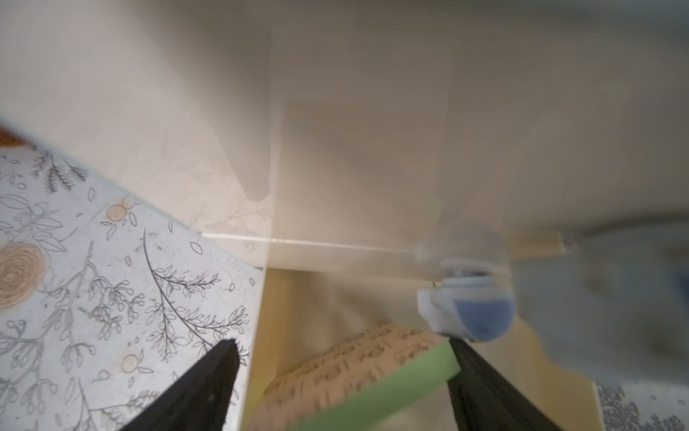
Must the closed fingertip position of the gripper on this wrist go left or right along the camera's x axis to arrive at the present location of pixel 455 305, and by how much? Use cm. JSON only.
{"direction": "right", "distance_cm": 3.7}

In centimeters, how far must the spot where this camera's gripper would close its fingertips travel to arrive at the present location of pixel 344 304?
6.5

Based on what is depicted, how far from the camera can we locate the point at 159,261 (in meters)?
0.163

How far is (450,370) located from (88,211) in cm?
23.8

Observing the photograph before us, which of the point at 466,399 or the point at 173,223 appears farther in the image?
the point at 173,223

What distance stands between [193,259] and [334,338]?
0.107 meters

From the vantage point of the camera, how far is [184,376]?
0.238 ft

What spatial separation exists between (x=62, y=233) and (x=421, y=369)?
234mm

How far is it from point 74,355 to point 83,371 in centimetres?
1.1

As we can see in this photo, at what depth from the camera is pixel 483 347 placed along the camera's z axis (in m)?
0.161

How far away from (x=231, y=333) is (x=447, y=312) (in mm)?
133

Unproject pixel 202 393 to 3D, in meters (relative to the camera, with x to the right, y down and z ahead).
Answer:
(-0.042, 0.050, 0.073)

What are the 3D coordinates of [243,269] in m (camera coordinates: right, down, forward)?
(-0.067, 0.035, 0.165)

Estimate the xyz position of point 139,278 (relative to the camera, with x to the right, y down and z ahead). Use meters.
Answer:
(-0.133, 0.039, 0.158)

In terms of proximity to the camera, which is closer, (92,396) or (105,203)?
(92,396)

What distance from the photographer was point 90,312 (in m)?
0.150

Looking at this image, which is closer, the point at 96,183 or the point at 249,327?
the point at 249,327

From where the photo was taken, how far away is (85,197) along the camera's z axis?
0.565 ft

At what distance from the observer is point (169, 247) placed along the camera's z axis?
6.54 inches

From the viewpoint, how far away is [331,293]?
6.35 inches

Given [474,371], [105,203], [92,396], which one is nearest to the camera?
[474,371]

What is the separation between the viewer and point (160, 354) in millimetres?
146

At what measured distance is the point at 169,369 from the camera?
14.4 centimetres

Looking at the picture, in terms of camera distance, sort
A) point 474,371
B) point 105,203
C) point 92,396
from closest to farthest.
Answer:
point 474,371
point 92,396
point 105,203

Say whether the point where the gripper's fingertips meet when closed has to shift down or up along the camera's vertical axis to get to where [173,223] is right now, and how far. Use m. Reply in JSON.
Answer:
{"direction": "up", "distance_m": 0.045}

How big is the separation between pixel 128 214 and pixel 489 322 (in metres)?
0.221

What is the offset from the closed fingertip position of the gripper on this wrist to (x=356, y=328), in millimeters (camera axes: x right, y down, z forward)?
(9, 18, 61)
